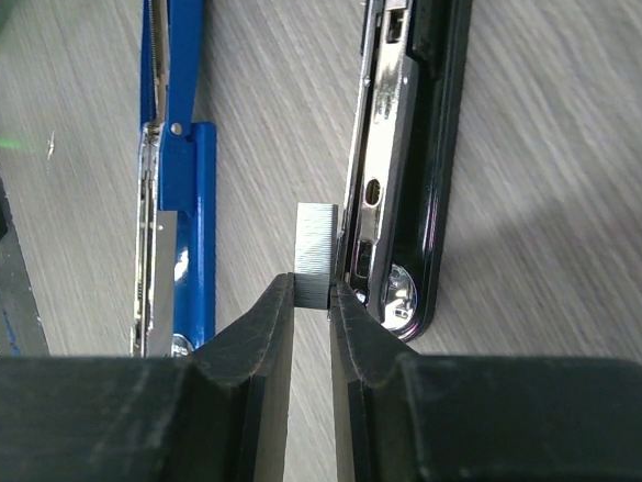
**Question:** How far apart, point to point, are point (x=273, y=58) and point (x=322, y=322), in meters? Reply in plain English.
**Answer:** The 3D distance between point (x=273, y=58) and point (x=322, y=322) comes to 0.126 meters.

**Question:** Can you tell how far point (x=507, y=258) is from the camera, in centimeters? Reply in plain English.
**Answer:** The estimated depth of point (x=507, y=258) from the camera is 15.0 centimeters.

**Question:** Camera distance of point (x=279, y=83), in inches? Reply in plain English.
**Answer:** The camera sees point (x=279, y=83) at a depth of 7.9 inches.

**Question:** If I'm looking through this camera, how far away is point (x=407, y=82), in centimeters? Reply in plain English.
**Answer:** From where the picture was taken, point (x=407, y=82) is about 14.5 centimeters away.

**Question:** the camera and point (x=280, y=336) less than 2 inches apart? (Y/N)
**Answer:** N

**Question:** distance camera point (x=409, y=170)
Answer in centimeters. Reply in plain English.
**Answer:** Measured from the camera, point (x=409, y=170) is 16.0 centimeters away.

